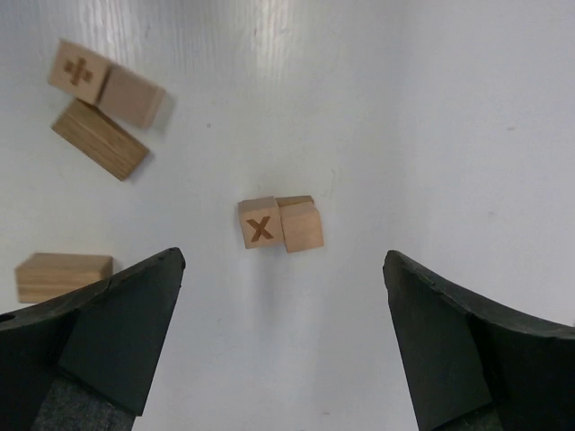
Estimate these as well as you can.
The width across the plain tan cube near x=302, y=228 works out to three centimetres.
Along the camera's viewing axis, the plain tan cube near x=302, y=228 is twenty-seven centimetres out.
